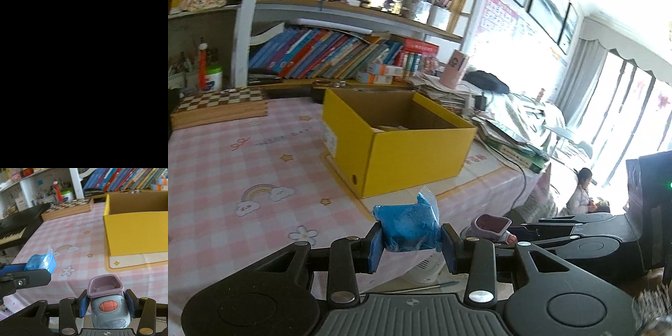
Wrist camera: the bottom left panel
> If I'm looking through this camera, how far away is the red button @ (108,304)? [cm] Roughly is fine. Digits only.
10
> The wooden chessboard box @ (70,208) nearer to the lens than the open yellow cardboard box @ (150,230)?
nope
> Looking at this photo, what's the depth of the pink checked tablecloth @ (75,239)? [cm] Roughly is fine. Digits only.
47
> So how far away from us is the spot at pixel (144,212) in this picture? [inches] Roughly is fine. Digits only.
10
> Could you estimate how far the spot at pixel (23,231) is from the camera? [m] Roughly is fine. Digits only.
0.67
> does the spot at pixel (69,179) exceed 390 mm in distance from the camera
yep
